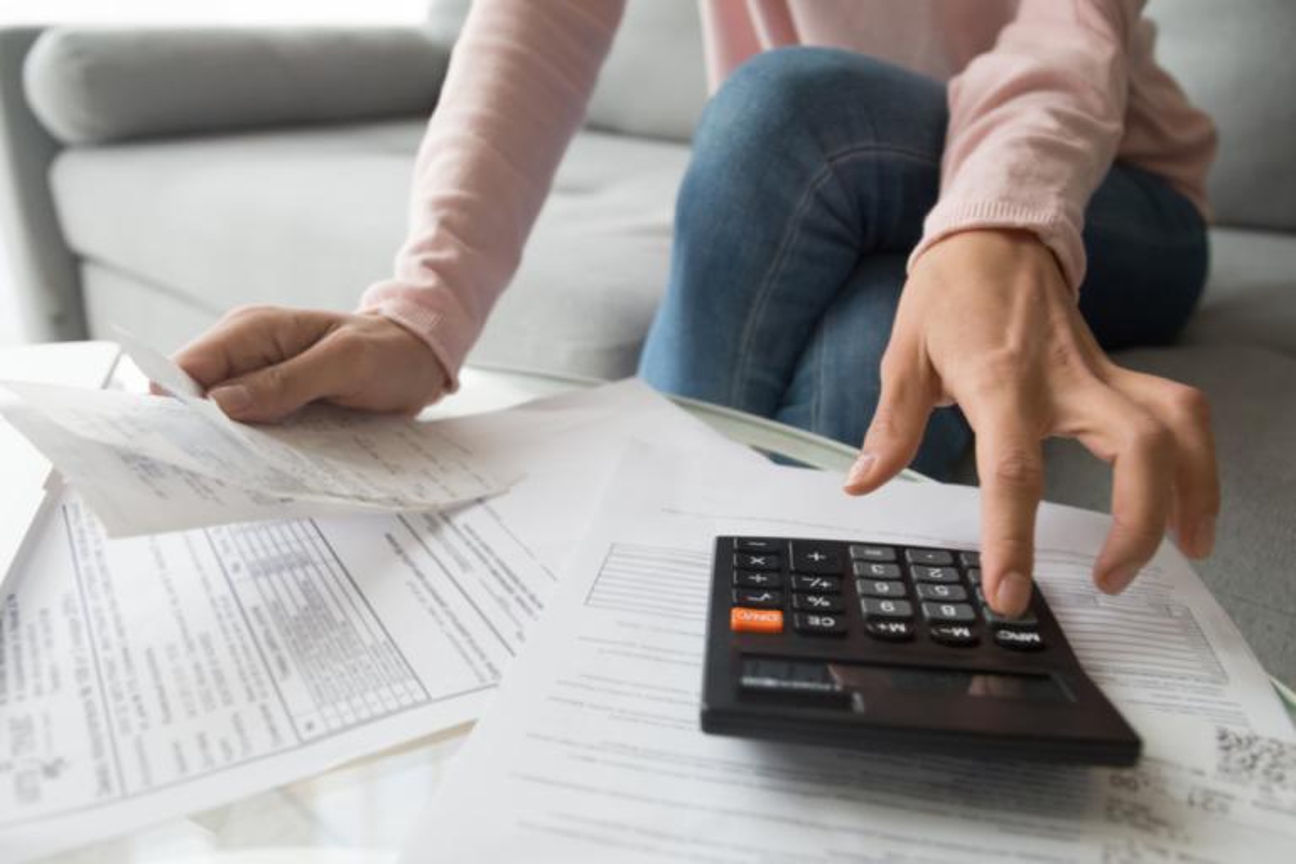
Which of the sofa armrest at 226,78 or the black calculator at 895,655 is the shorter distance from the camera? The black calculator.
